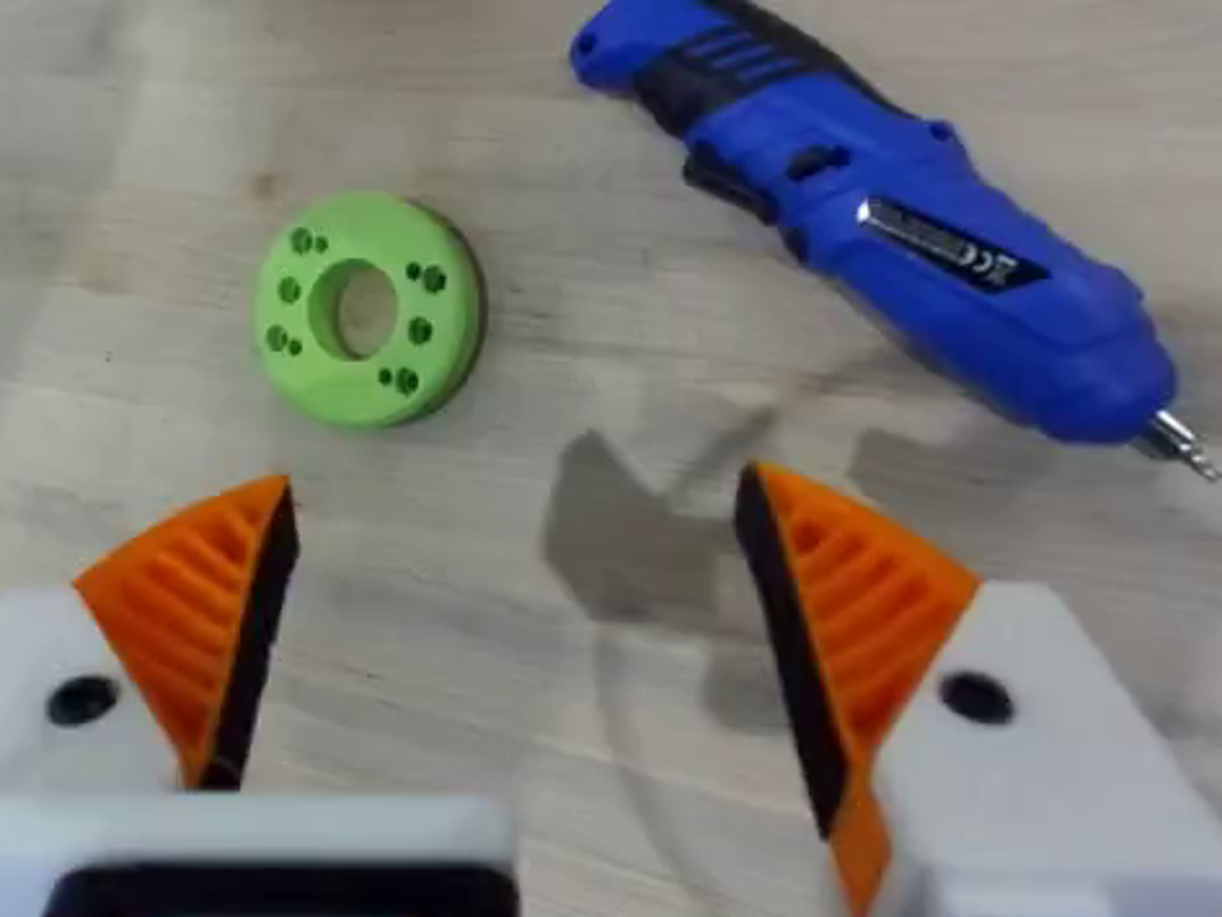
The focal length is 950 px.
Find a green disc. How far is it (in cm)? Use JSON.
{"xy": [365, 231], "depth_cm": 35.1}
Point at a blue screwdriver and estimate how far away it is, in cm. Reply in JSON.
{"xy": [1019, 313], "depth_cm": 26.1}
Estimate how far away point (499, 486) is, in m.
0.36
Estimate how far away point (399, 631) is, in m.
0.38
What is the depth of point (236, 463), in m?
0.40
